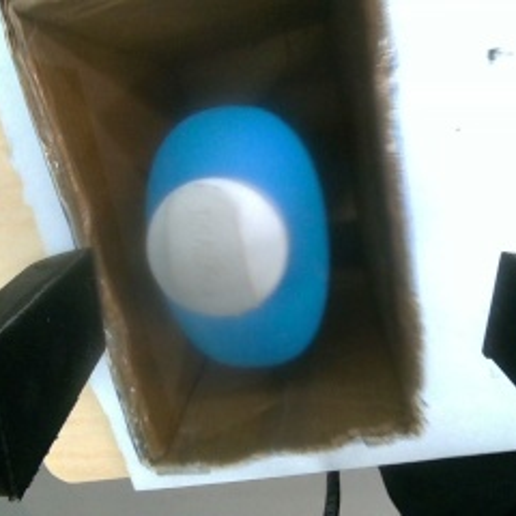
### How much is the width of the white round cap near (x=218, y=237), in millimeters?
31 mm

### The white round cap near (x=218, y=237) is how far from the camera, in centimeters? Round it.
10 cm

